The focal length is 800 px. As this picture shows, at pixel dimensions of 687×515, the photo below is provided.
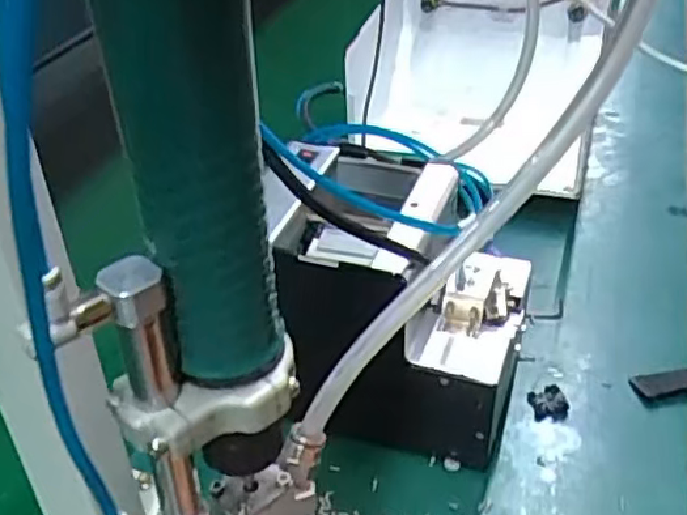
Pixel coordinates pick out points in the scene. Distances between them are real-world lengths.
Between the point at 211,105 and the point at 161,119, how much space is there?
0.013 meters

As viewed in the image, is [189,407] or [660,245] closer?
[189,407]

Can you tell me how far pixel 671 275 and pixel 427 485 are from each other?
360 mm

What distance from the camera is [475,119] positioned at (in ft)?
2.799

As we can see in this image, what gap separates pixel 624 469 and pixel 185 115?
1.369 feet

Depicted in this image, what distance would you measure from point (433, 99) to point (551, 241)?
0.241 meters

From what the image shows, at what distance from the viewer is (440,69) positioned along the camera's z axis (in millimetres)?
843

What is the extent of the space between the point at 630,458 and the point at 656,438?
2.6 cm

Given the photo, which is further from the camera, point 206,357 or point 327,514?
point 327,514

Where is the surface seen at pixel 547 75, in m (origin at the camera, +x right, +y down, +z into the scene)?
(0.226, -0.202, 0.889)

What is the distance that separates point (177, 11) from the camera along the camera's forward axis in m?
0.178

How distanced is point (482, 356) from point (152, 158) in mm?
359

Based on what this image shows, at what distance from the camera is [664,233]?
74.5cm

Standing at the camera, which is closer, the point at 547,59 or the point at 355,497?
the point at 355,497

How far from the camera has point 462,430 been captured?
1.602 ft

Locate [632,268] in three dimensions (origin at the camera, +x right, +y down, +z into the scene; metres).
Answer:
(0.261, 0.010, 0.730)

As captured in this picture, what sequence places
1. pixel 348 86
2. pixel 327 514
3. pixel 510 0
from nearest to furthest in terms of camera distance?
1. pixel 327 514
2. pixel 348 86
3. pixel 510 0

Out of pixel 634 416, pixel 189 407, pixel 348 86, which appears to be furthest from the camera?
pixel 348 86

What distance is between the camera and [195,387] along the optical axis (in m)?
0.229

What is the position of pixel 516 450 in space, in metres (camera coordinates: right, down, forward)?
(0.112, 0.125, 0.520)

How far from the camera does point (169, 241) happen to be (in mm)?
214

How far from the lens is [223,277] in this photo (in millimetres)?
223

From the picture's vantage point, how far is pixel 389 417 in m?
0.484
